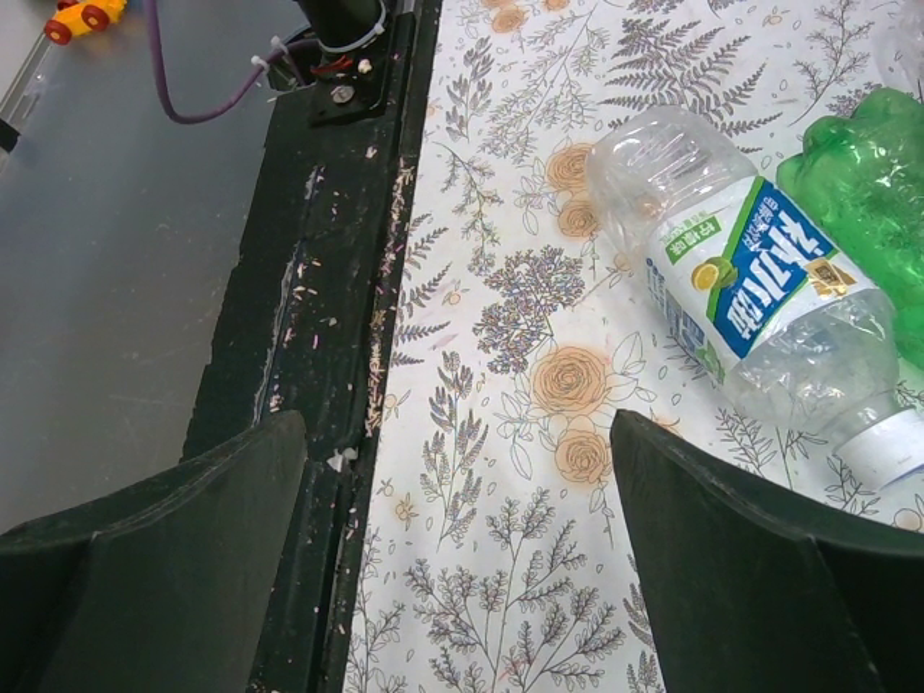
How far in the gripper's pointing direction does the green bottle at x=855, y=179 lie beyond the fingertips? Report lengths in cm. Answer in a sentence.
Counting only the direction the gripper points, the green bottle at x=855, y=179 is ahead of the jaw tips by 13.0 cm.

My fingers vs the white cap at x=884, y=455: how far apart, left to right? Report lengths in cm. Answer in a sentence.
I need to move sideways to line up with the white cap at x=884, y=455, and the move is 15.1 cm right.

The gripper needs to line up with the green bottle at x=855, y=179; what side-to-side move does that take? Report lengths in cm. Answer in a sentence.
To be in line with the green bottle at x=855, y=179, the fingertips should slide 16.9 cm right.

